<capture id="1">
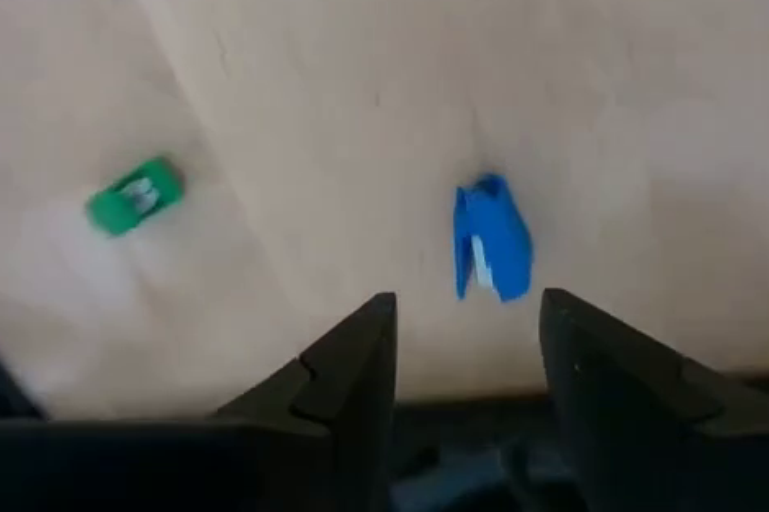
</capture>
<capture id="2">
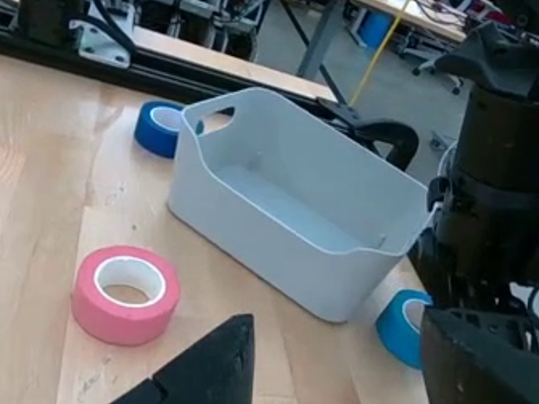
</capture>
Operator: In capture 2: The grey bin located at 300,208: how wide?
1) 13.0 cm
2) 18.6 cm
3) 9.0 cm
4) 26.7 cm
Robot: 2)
